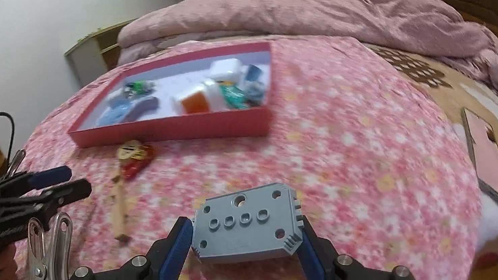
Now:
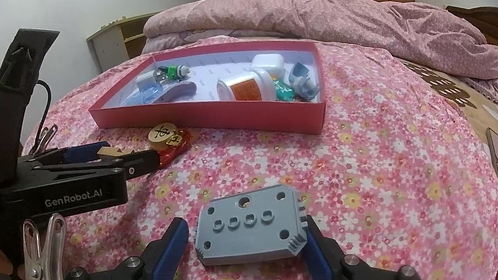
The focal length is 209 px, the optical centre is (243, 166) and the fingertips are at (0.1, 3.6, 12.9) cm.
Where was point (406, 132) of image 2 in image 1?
[357, 124]
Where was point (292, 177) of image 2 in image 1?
[239, 180]
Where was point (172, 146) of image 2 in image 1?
[138, 160]
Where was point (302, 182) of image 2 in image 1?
[247, 184]
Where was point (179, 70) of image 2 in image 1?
[145, 85]
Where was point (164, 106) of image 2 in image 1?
[129, 125]
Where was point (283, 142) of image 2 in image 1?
[232, 147]
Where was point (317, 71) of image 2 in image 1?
[269, 72]
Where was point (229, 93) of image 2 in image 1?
[181, 107]
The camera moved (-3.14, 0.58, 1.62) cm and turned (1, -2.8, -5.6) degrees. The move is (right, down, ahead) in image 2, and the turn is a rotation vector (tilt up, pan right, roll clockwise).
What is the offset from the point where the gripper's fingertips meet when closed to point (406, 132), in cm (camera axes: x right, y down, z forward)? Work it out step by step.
Match in image 1: (357, 124)
Lens distortion: too large to triangulate
Estimated depth ~ 13.8 cm
Right of the camera ~ 14.1 cm
Down from the camera ~ -3.0 cm
Offset = (right, down, depth) - fingertips = (14.1, -3.0, 13.8) - (0.1, 3.6, 12.9) = (14.0, -6.6, 0.9) cm
If I closed now, would that point be between the fingertips? no
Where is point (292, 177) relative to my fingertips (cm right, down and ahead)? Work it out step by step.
Match in image 1: (239, 180)
Lens distortion: small
Corrected for the turn = (239, 180) rotated by (-1, 2.8, 5.6) degrees = (248, 184)
Shift in x = 248 - 292 = -44 px
Pixels from centre = 248 - 243 = 5 px
Depth = (focal length * move right - pixels from centre * move ahead) / shift = (209 * (-3.14) - 5 * 1.62) / (-44) = (-656.26 - 8.1) / (-44) = -664.36 / (-44) = 15.1 cm
Right of the camera = (x - centre x) * depth / focal length = (292 - 243) * 15.1 / 209 = 3.5 cm
Down from the camera = (y - centre y) * depth / focal length = (177 - 166) * 15.1 / 209 = 0.8 cm
Offset = (right, down, depth) - fingertips = (3.5, 0.8, 15.1) - (0.1, 3.6, 12.9) = (3.4, -2.8, 2.2) cm
If I closed now, would that point be between the fingertips? no
